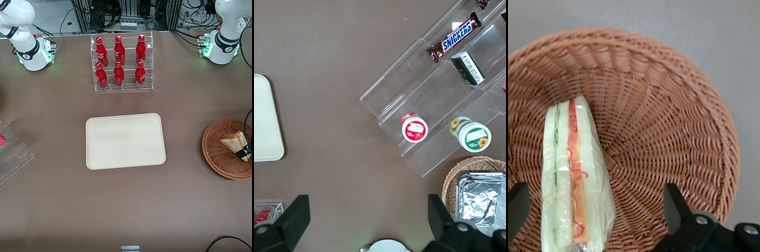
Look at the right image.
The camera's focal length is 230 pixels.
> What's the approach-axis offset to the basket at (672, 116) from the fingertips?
Around 10.8 centimetres
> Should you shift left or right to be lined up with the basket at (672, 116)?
Right
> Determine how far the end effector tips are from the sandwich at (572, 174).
Around 4.6 centimetres
